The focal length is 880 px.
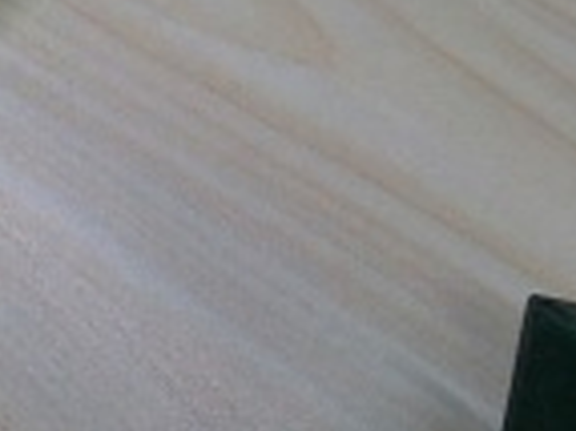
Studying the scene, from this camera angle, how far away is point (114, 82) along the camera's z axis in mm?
131

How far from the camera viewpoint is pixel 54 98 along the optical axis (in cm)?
12.7

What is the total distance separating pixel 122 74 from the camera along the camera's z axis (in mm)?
132

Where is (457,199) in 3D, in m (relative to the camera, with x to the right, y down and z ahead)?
(0.022, -0.002, 0.132)

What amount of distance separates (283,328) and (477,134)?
0.146ft

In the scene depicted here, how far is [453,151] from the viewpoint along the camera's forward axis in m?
0.136

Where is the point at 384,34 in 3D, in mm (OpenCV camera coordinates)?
(14, -28, 147)

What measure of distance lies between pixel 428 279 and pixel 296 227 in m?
0.019

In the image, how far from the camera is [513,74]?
147 mm

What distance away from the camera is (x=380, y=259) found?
124mm

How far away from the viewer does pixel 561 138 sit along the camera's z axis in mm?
142

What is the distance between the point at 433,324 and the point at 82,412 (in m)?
0.047

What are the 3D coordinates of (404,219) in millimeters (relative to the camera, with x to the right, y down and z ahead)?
(15, 1, 128)

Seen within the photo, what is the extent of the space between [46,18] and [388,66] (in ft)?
0.175

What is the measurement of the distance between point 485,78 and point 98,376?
76 millimetres

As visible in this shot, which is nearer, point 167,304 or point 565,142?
point 167,304

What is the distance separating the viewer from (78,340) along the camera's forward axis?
0.108 metres

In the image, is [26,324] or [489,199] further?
[489,199]

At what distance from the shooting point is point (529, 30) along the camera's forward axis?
6.00 inches
